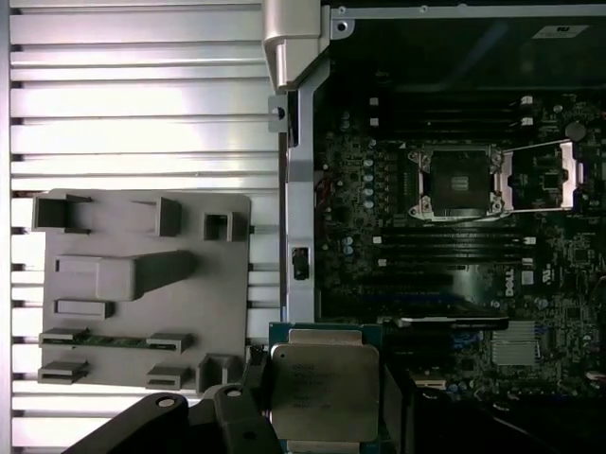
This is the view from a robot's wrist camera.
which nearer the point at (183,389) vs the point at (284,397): point at (284,397)
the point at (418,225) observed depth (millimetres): 374
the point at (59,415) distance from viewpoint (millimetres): 405
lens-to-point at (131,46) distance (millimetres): 401
